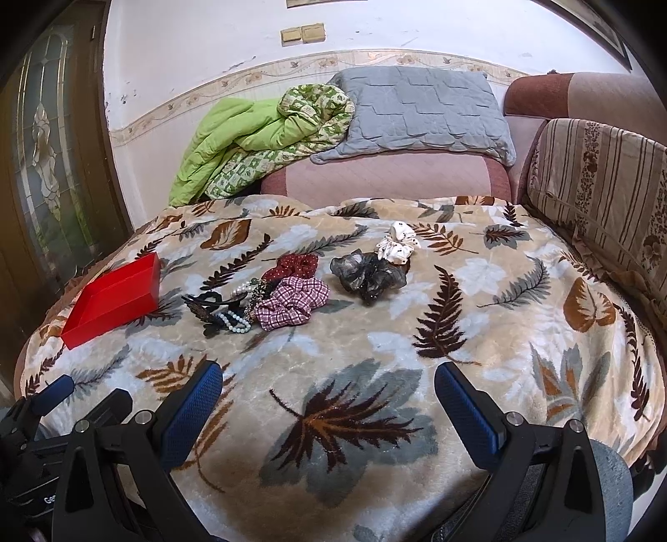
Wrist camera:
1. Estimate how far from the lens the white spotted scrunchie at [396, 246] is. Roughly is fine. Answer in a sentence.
I'd say 43 cm.
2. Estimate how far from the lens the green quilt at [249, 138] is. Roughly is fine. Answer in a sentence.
I'd say 69 cm.
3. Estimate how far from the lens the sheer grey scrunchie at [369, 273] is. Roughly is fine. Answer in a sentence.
I'd say 35 cm.
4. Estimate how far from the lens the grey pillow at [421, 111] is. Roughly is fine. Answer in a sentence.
I'd say 60 cm.
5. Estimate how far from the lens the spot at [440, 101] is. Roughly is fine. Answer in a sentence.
I'd say 59 cm.
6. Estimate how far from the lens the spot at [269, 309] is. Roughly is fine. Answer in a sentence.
I'd say 31 cm.
